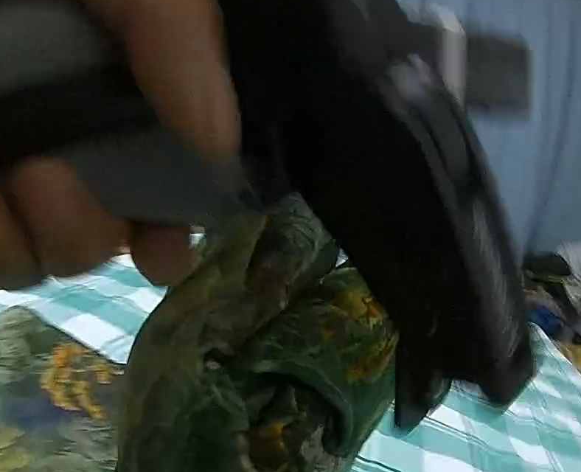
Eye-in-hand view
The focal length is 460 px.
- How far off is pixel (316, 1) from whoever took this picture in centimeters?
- 7.3 centimeters
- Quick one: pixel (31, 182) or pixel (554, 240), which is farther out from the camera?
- pixel (554, 240)
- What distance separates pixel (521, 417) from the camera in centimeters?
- 73.3 centimeters
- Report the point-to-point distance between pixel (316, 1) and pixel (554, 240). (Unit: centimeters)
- 274.0 centimeters
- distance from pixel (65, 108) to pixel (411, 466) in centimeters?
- 53.5 centimeters
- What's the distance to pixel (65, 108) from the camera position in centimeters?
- 8.3 centimeters
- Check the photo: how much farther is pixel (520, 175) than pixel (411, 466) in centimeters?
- 174.1 centimeters
